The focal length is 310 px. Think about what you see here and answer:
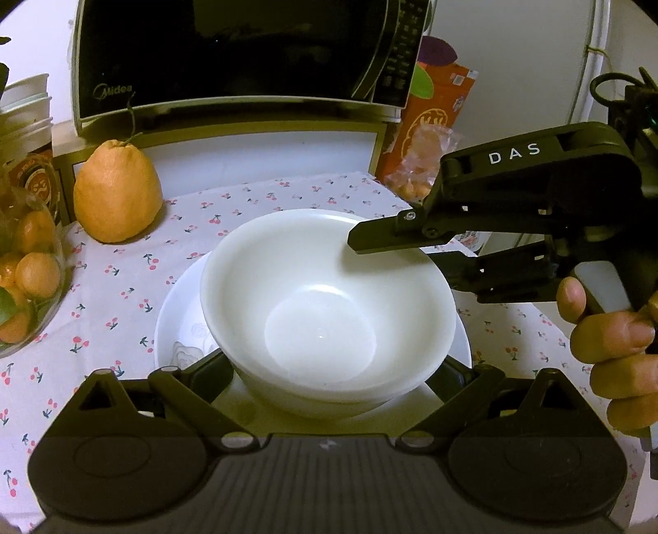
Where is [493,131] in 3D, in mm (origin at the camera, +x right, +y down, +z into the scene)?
(404, -358, 596)

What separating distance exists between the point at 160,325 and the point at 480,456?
0.142 meters

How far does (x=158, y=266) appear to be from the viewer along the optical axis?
0.223 metres

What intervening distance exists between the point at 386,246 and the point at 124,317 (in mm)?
177

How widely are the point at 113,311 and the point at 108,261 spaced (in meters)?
0.061

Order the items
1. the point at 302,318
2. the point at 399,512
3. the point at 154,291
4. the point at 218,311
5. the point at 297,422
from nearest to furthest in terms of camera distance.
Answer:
the point at 399,512 → the point at 218,311 → the point at 297,422 → the point at 302,318 → the point at 154,291

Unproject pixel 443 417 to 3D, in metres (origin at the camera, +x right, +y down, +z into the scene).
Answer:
(0.029, 0.034, 0.067)

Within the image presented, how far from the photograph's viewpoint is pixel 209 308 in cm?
10.9

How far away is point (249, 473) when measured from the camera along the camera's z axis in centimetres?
4.8

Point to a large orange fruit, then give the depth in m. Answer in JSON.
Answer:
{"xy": [117, 193], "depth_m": 0.202}

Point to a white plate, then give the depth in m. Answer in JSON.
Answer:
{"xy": [177, 329], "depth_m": 0.146}

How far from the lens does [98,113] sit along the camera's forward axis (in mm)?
188

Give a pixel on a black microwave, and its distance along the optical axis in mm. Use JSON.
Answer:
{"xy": [247, 58], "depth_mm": 237}

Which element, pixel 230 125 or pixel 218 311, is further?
pixel 230 125

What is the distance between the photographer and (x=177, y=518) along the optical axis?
1.33 inches

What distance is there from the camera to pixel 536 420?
5.6 centimetres

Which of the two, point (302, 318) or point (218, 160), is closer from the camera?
point (302, 318)

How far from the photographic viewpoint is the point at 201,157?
0.323m

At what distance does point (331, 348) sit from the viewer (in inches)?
5.89

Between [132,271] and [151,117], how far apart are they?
0.668ft
